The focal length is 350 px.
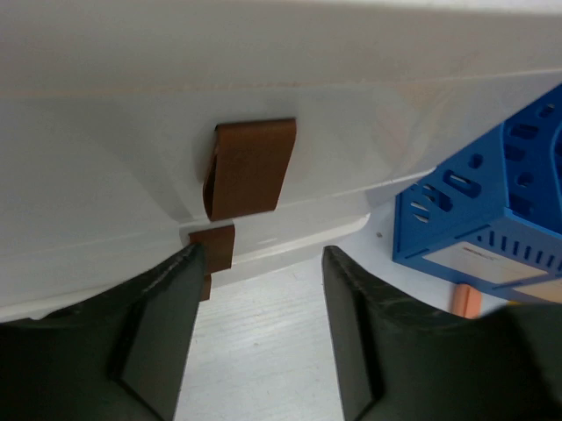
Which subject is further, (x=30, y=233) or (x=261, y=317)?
(x=261, y=317)

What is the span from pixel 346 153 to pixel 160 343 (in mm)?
83

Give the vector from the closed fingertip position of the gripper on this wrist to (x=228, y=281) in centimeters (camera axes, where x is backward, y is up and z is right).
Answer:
(-12.2, -3.7, -3.0)

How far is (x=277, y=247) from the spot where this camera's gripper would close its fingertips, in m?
0.074

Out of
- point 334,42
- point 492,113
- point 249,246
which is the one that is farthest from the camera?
point 249,246

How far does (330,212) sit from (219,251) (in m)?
0.068

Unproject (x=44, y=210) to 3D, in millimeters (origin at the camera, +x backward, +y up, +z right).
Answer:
(-89, 1, -60)

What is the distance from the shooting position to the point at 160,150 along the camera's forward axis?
8.0 cm

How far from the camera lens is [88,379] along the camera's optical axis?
62mm

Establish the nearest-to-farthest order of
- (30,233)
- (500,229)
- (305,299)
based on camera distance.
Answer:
(30,233) → (500,229) → (305,299)

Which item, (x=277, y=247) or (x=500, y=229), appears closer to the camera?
(x=277, y=247)

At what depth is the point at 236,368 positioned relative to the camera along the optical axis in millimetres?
259

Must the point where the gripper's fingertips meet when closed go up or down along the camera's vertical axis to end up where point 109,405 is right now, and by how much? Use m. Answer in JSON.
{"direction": "down", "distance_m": 0.025}

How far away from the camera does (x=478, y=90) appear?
0.343ft

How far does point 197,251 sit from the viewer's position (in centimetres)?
13.9

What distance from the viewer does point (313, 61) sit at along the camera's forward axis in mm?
68

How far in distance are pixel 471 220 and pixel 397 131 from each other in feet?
0.599

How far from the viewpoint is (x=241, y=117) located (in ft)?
0.254

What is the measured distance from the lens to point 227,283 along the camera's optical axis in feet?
0.915

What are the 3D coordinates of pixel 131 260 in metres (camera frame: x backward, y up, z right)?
(-0.152, -0.020, -0.063)

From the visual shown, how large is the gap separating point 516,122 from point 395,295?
1.007 feet

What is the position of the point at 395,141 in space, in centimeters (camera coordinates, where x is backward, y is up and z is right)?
(-12.2, 2.6, 4.3)

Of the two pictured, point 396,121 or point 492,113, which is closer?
point 396,121

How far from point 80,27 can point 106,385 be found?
64 millimetres

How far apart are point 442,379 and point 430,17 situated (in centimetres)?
6.7

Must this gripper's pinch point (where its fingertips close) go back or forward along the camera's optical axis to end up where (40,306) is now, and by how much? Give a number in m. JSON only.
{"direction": "forward", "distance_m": 0.019}

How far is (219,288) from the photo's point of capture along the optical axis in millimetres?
278
